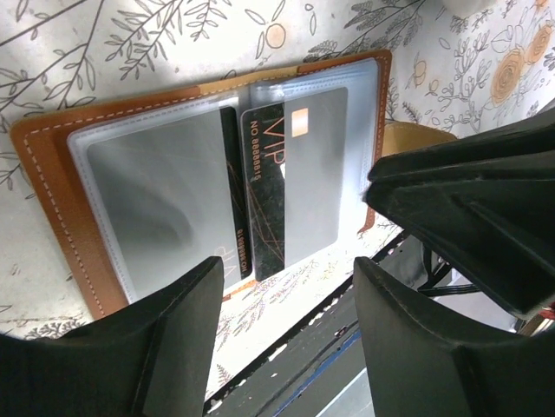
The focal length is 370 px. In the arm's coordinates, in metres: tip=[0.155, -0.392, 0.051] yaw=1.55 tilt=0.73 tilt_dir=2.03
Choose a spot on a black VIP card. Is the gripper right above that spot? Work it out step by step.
Black VIP card: pixel (264, 192)
Where the gripper would land: (254, 230)
Offset right in the image ≈ 0.006 m
Offset up in the image ≈ 0.018 m
Image right, in the arm's axes = (cos(yaw), sin(yaw)) = (cos(1.55), sin(1.55)) = (0.021, 1.000)
Image up, in the arm's axes = (-sin(yaw), cos(yaw)) = (-1.000, 0.021)
Move = offset right × image right + offset up × image up = 0.006 × (0.021, 1.000) + 0.018 × (-1.000, 0.021) = (-0.018, 0.006) m
New position = tip + move = (0.155, -0.392) + (-0.018, 0.006) = (0.137, -0.386) m
Distance to move = √((-0.018)² + 0.006²) = 0.019 m
Lined up (within 0.02 m)? 0.019 < 0.02, so yes
